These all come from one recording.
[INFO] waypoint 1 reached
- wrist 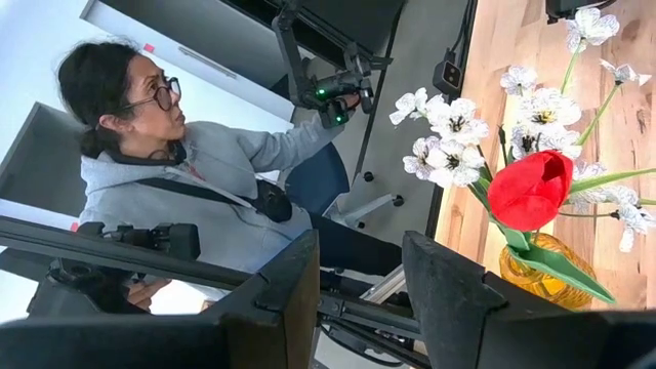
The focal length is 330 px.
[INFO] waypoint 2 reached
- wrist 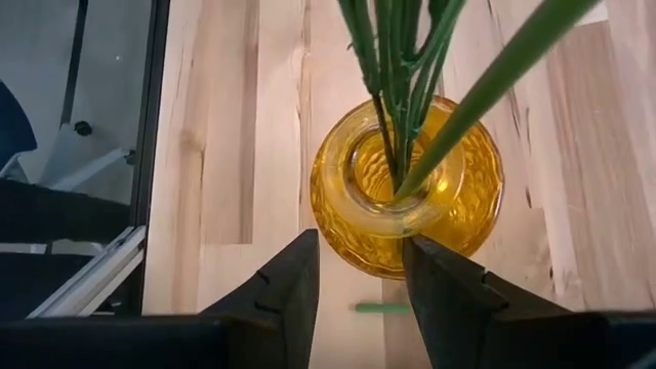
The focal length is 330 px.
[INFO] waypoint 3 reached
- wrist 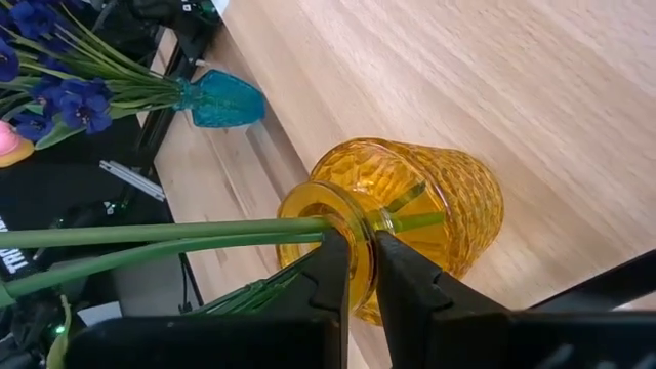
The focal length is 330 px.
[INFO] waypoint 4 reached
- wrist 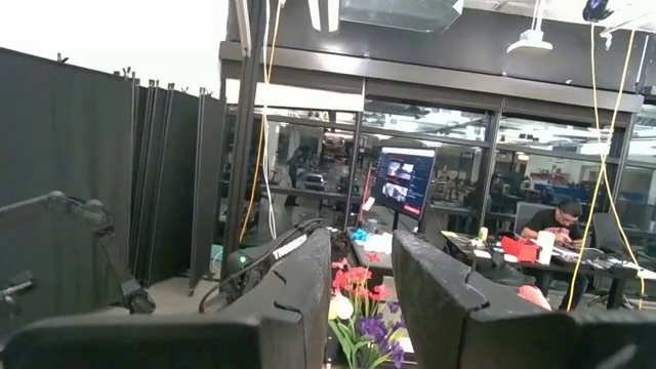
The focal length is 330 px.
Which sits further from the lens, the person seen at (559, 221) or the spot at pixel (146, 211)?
The person seen at (559, 221)

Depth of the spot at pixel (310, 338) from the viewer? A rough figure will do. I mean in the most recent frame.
About 7 centimeters

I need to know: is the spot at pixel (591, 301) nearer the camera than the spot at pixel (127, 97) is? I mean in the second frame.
Yes

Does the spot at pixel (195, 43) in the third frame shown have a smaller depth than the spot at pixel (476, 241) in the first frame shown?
No

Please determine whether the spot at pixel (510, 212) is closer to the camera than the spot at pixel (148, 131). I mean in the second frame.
Yes

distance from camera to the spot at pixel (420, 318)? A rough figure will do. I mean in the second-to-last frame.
About 6 centimeters

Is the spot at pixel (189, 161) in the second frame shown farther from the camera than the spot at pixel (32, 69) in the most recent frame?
No

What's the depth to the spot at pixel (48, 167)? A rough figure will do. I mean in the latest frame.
About 190 centimeters

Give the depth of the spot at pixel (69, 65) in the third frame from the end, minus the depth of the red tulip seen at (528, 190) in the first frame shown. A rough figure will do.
140 centimeters

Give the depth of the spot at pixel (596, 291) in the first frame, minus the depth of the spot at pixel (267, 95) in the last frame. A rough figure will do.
-339 centimeters

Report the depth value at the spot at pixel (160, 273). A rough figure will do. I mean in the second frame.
About 24 centimeters

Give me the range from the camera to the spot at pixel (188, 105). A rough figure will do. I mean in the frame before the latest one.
About 46 centimeters

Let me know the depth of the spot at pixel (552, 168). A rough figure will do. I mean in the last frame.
About 371 centimeters

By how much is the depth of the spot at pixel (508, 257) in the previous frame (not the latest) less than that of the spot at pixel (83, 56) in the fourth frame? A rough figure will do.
187 centimeters

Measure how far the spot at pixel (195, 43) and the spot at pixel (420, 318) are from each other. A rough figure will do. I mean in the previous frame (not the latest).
About 70 centimeters

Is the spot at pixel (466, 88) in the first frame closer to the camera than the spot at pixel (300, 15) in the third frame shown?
No

